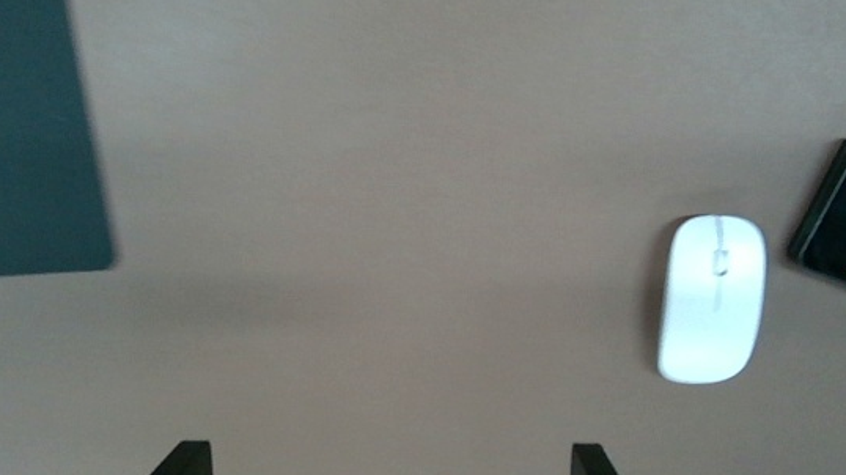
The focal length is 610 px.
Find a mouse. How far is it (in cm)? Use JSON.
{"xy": [711, 299], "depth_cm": 37.4}
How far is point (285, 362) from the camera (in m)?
0.420
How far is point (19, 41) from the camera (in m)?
0.375
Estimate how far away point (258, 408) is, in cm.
42.9
